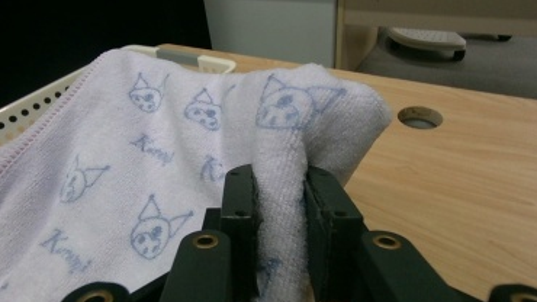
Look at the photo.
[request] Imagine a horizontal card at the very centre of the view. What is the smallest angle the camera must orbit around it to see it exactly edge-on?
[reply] 39°
